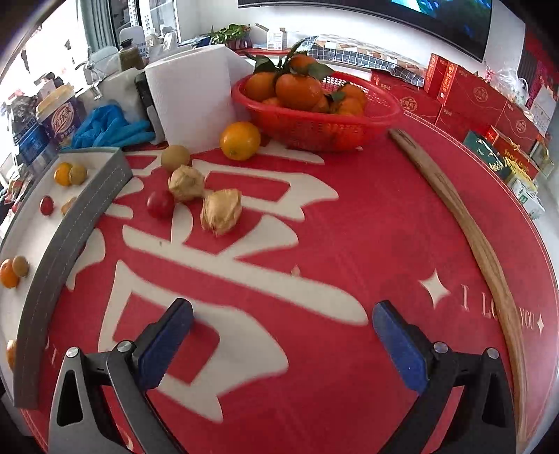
What's the depth to the cherry tomato at column 160, row 204 in centimetres?
13.5 centimeters
Range to the small brown fruit at column 175, row 158 in centimetres?
15.9 centimeters
The paper roll at column 190, row 94 — depth in centimetres?
13.8 centimeters
Please identify which of the loose orange at column 240, row 140 and point column 152, row 151 is nearest the camera.
The loose orange at column 240, row 140
What's the distance between the red basket at column 314, row 122 and the paper roll at column 190, row 94 in centimetres?
10.5 centimeters
